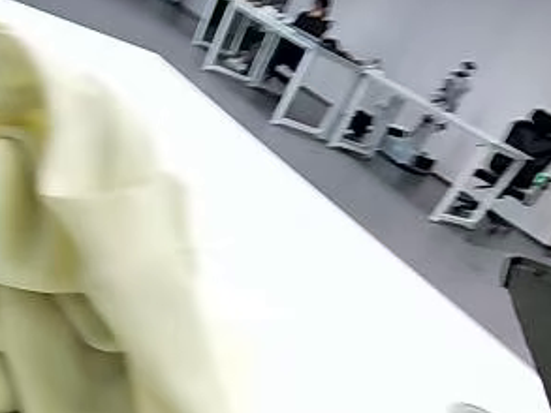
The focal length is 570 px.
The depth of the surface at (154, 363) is 13.0 cm.
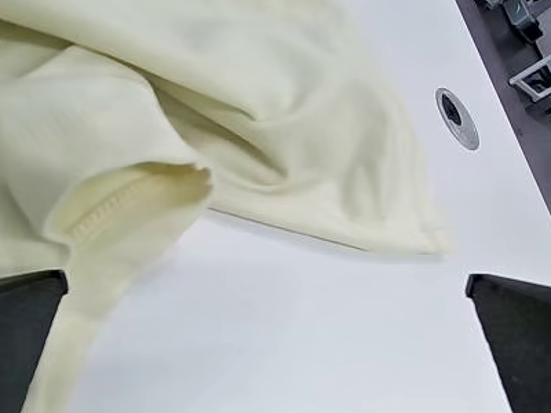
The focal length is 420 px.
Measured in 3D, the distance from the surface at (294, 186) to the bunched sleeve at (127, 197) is 8.6 cm.
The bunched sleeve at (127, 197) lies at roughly 12.1 cm from the camera.
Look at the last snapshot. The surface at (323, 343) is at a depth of 16.5 cm.
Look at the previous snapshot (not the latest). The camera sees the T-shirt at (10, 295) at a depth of 14.8 cm.
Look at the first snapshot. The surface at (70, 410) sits 14.9 cm from the camera.
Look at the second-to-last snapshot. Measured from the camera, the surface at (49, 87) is 13.9 cm away.
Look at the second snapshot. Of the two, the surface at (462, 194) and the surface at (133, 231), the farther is the surface at (462, 194).
